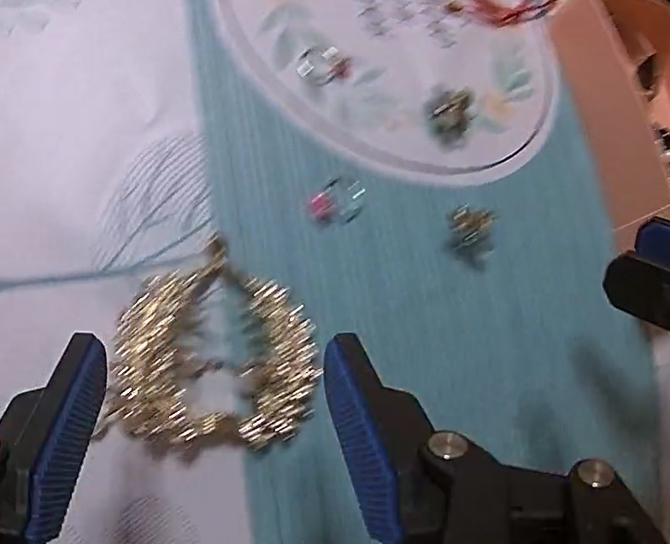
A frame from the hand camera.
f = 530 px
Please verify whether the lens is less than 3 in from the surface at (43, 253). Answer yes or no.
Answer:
No
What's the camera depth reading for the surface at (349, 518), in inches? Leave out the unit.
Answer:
7.2
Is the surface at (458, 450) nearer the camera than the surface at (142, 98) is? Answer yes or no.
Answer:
Yes
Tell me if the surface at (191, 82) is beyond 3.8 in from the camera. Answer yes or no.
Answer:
Yes
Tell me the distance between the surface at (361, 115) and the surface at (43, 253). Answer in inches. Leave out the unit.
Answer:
5.6
